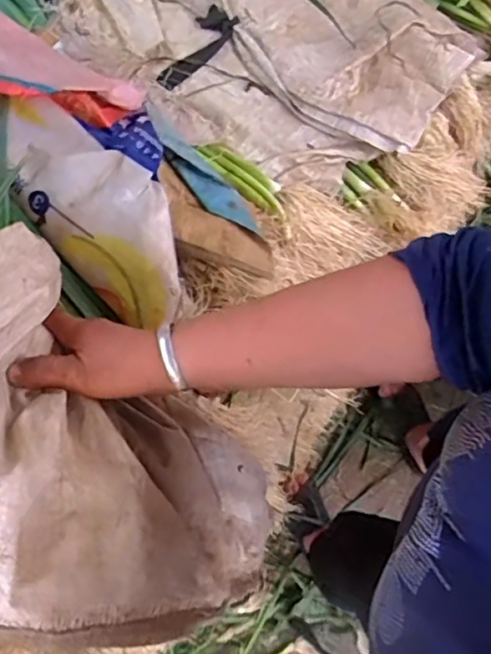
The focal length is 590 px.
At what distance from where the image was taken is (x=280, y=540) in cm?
137.9

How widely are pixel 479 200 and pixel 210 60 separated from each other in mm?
377

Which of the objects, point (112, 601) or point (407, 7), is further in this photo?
point (407, 7)

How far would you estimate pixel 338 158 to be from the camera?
67.7 centimetres

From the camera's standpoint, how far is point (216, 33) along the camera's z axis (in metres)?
0.666

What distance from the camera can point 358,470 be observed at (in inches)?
57.07

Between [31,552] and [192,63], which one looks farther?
[192,63]

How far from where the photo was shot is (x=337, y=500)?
1437 millimetres

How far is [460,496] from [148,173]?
346 millimetres

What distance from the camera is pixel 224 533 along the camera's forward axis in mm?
526

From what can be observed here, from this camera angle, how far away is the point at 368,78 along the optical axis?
2.253ft

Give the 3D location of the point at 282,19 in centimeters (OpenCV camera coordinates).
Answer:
(4.6, -37.4, 68.0)

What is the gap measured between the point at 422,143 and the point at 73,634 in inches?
24.90

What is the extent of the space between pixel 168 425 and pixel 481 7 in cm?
73.7

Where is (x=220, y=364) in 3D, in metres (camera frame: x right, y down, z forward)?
(-0.018, 0.024, 0.405)

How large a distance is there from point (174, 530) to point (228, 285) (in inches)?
8.37

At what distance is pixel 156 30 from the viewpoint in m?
0.667

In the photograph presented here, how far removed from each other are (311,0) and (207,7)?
129 millimetres

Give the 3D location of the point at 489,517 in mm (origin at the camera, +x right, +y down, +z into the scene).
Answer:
(116, 90, 310)

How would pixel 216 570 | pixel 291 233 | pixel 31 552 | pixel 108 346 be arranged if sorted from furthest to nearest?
pixel 291 233 > pixel 216 570 > pixel 108 346 > pixel 31 552

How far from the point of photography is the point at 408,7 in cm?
69.6

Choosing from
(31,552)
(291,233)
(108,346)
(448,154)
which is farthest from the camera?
(448,154)

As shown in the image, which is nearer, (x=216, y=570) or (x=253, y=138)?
(x=216, y=570)
